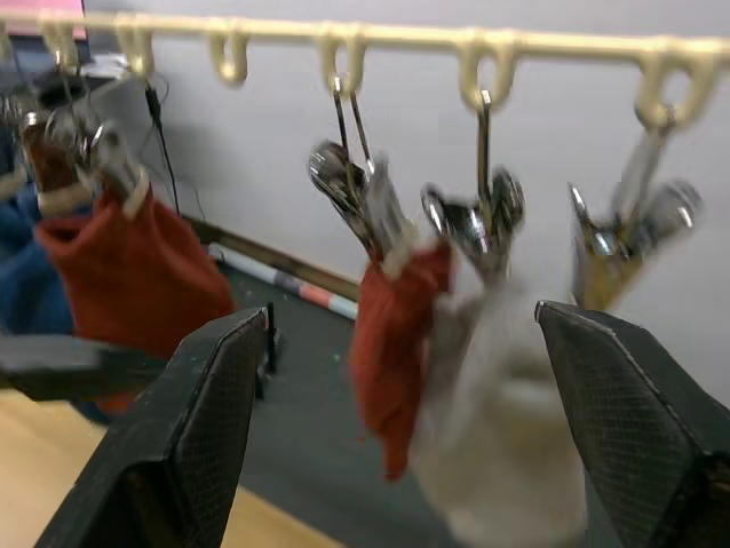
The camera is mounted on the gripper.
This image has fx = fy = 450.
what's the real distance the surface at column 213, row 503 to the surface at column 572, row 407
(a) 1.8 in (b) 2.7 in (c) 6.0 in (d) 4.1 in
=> (b) 2.7 in
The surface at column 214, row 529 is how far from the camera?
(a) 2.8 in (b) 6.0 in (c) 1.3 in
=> (a) 2.8 in
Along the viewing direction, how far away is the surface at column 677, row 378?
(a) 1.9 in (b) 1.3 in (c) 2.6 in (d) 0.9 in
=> (c) 2.6 in
